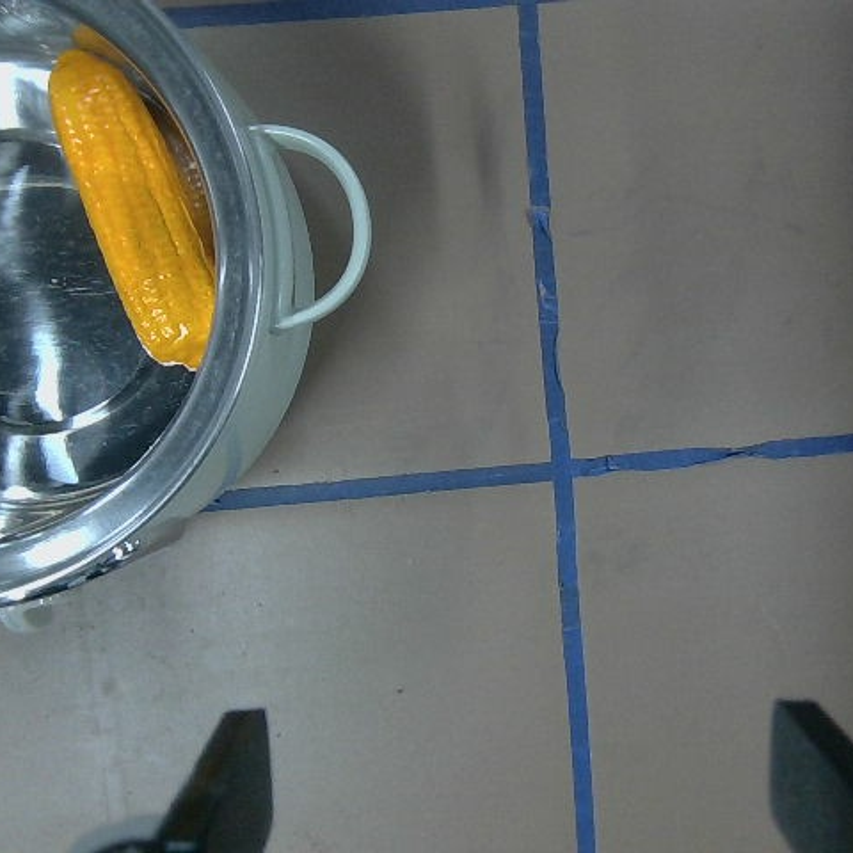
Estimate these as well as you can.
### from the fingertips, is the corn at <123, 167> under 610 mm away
Yes.

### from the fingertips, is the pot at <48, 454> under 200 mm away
No.

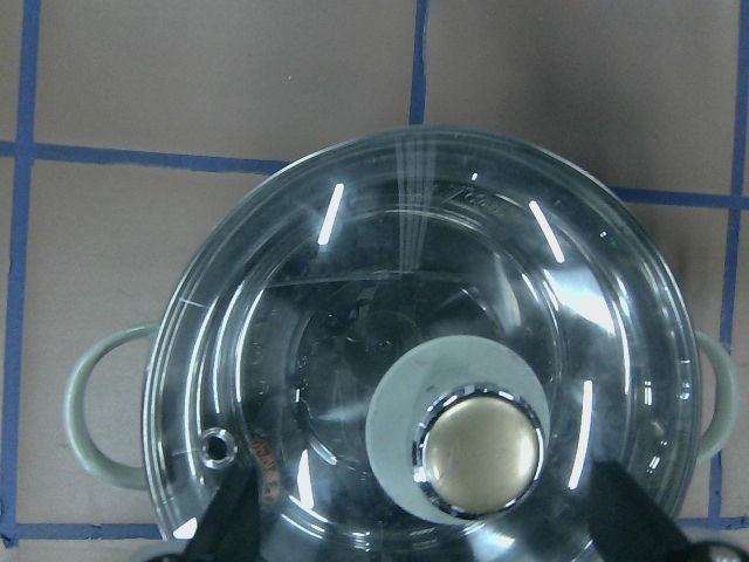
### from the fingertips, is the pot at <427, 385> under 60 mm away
Yes.

